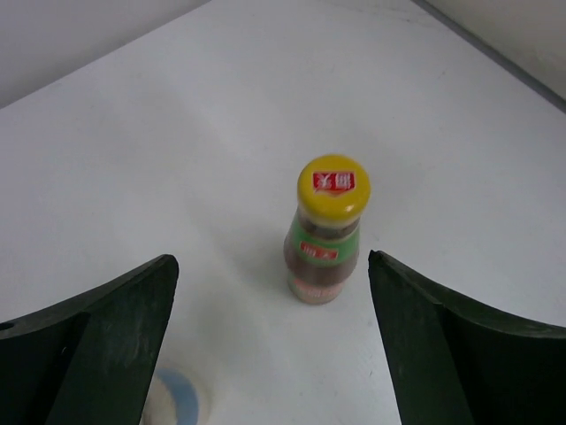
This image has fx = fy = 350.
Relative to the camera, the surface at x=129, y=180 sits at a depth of 37.4 cm.
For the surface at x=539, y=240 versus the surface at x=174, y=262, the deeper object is the surface at x=539, y=240.
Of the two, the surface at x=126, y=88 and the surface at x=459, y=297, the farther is the surface at x=126, y=88.
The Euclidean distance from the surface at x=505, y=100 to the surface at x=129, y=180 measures 43.3 cm.
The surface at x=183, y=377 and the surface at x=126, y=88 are 33.8 cm apart.
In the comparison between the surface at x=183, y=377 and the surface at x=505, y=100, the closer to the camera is the surface at x=183, y=377.
